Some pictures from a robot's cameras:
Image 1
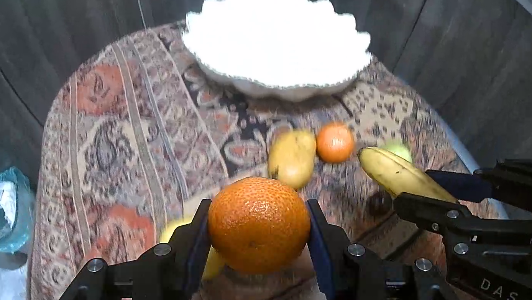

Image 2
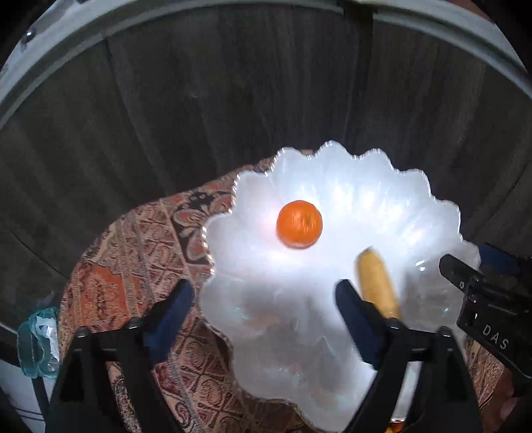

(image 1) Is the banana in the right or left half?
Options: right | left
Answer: right
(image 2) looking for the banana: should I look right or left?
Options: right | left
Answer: right
